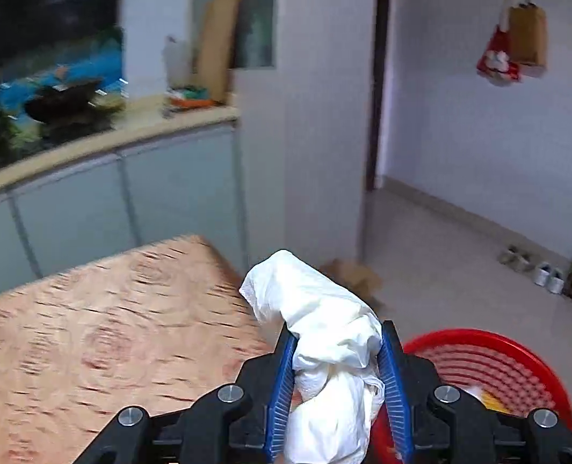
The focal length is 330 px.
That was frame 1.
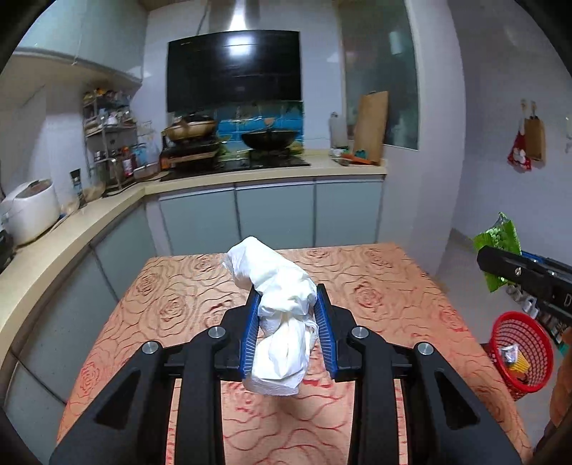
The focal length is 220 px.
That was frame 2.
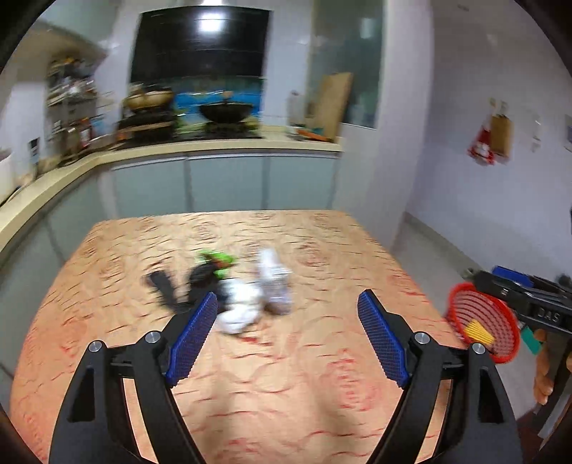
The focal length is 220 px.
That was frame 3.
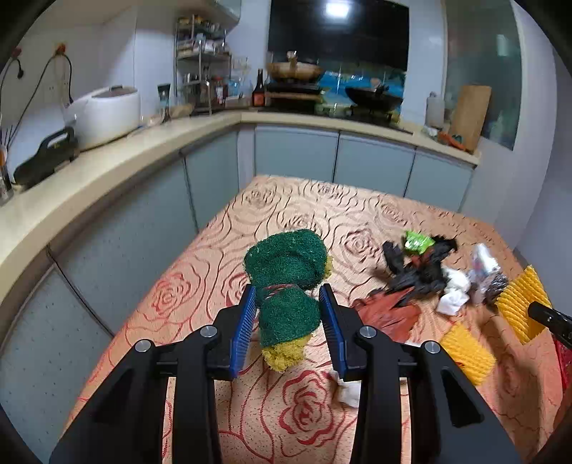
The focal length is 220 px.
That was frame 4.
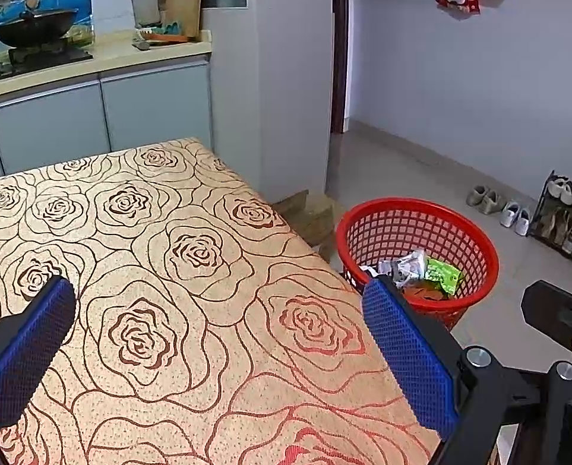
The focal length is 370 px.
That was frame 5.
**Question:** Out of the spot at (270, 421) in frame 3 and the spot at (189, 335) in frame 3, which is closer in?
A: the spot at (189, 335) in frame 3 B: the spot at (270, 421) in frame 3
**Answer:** A

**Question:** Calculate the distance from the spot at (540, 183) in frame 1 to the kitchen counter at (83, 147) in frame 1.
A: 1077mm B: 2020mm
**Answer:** B

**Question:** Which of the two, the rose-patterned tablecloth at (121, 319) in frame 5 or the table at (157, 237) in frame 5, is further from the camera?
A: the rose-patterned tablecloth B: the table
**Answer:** B

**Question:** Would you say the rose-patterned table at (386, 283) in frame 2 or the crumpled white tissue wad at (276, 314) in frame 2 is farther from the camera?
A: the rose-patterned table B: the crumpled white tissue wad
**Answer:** A

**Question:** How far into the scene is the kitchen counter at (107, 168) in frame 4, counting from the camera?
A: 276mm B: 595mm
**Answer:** A

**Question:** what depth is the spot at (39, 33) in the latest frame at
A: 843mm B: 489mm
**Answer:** A

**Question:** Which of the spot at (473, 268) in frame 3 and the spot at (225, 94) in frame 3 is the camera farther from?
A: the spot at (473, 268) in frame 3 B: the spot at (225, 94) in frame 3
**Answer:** A

